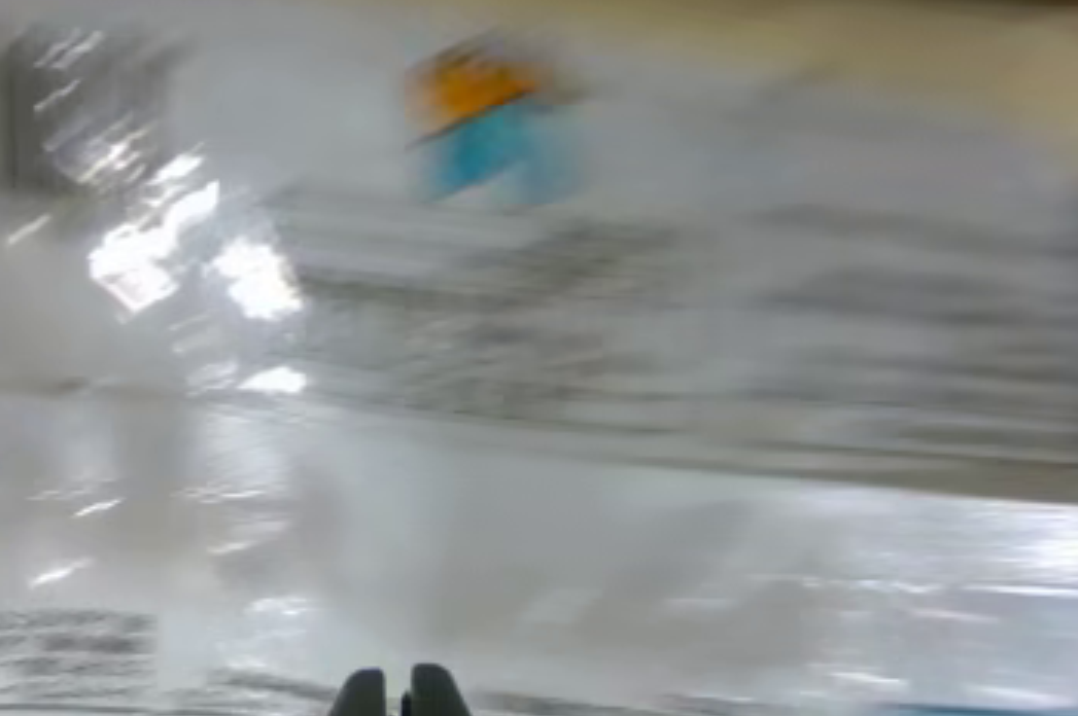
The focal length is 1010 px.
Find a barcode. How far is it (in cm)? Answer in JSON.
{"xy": [10, 112], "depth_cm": 11.6}
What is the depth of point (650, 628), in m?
0.15
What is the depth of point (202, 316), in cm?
12.5
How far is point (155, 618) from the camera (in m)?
0.13
